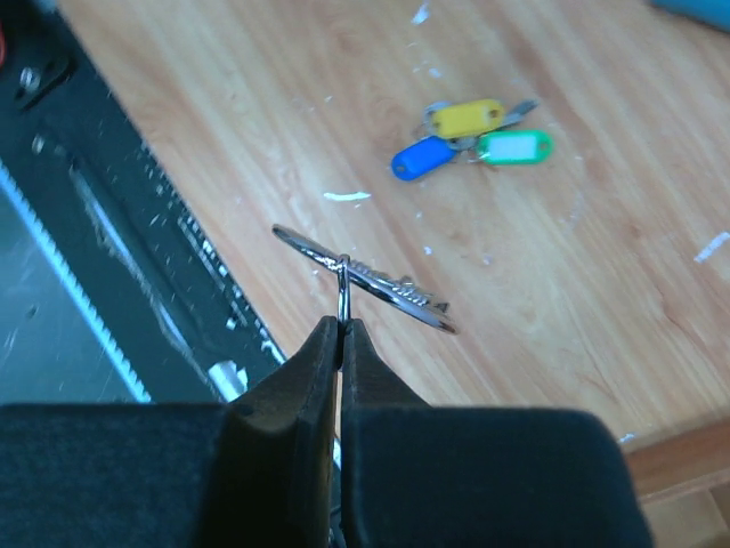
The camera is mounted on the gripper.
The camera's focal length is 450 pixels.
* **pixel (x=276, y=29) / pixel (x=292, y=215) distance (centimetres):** 14.0
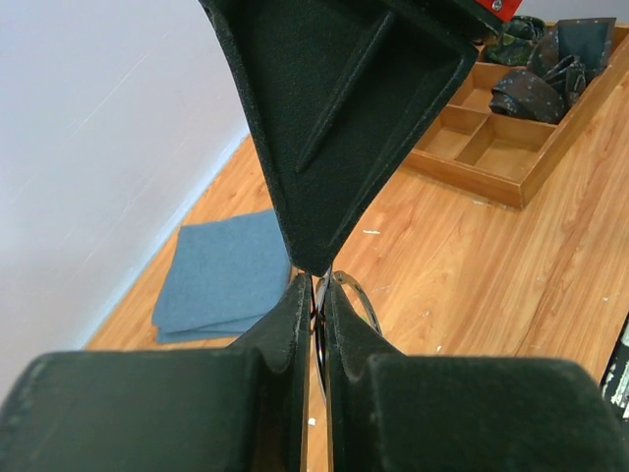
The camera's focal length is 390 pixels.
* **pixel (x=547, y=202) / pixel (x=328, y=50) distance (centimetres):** 42.9
